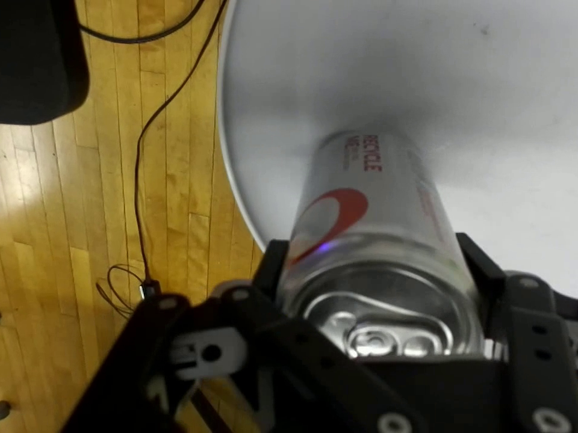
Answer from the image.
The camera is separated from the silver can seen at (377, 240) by 127 millimeters.
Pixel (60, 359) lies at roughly 1642 millimeters from the camera.
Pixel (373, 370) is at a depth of 94 millimeters.
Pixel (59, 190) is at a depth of 1278 millimeters.
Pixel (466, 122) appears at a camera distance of 188 millimeters.
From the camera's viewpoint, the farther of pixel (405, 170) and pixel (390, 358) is pixel (405, 170).
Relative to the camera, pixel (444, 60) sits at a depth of 178 millimeters.
